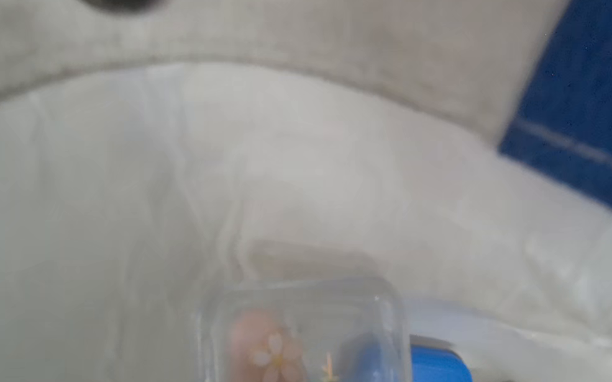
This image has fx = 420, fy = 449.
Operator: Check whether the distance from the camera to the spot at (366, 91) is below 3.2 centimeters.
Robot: Nope
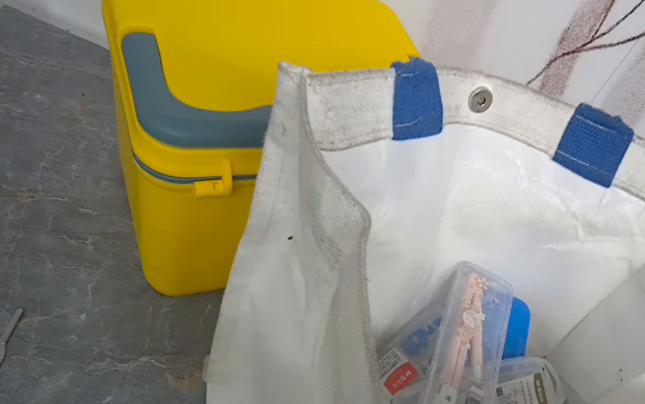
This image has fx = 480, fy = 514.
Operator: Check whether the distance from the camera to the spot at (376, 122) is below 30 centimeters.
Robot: Yep
